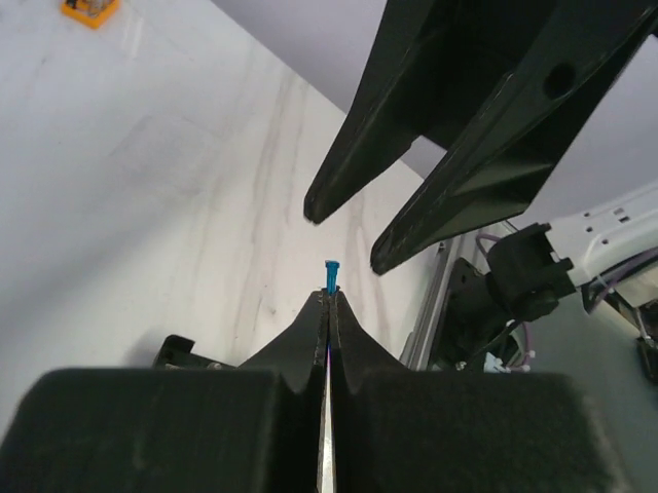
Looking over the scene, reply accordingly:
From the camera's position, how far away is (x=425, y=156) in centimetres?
67.2

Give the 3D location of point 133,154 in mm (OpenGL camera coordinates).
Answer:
(-195, 94, -398)

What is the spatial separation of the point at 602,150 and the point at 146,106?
665mm

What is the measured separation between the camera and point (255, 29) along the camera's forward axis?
0.670 metres

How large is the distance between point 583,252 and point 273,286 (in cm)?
30.7

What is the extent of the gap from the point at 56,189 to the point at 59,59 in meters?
0.178

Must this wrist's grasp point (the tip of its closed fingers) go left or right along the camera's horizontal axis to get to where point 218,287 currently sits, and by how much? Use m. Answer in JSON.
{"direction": "left", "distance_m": 0.094}

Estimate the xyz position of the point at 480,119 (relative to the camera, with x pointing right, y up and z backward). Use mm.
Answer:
(48, 41, -128)

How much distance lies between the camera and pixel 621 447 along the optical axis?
0.549m

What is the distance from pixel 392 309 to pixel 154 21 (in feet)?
1.631

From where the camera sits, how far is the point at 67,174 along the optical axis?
1.144 ft

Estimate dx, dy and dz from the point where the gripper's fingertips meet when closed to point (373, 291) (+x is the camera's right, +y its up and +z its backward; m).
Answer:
(0.058, -0.032, -0.318)

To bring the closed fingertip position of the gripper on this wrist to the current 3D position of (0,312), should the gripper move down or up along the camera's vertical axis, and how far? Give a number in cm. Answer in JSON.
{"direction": "down", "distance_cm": 2.5}

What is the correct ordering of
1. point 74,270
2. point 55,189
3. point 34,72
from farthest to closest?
1. point 34,72
2. point 55,189
3. point 74,270

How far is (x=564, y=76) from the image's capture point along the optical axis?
118 mm

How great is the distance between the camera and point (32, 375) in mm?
256

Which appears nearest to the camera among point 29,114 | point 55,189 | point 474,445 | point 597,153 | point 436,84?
point 474,445

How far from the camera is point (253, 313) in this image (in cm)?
36.7

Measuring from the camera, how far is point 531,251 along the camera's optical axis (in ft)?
1.393

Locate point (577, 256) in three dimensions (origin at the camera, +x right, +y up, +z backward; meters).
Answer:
(0.246, -0.008, -0.395)

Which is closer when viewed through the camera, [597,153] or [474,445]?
[474,445]

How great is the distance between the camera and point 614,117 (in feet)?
1.966

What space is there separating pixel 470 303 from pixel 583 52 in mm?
417

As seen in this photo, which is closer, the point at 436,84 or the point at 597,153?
the point at 436,84

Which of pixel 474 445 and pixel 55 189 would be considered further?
pixel 55 189

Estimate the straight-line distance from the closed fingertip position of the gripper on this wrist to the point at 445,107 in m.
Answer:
0.103

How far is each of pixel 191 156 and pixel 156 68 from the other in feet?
0.478
